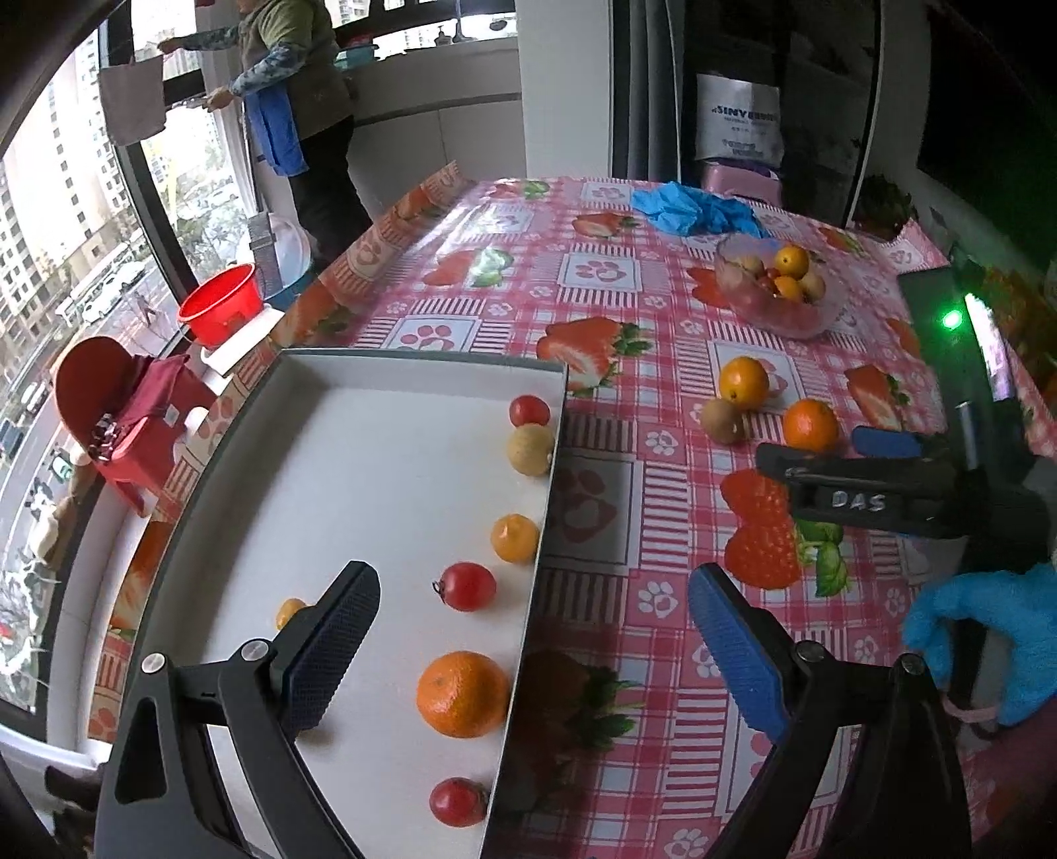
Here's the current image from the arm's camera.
1. For my lab report, what is the width of the tan fruit @ [530, 445]?
2.4 centimeters
2. Tell me if the red tomato @ [468, 585] would slide into a 4 centimeters opening without touching the sides. Write 1 for yes and 0 for no.
1
3. Which is further off, the white tray @ [376, 457] or the orange @ [464, 693]?
The white tray
4. Compute the depth of the tan fruit @ [530, 445] in camera coordinates.
20.6 centimeters
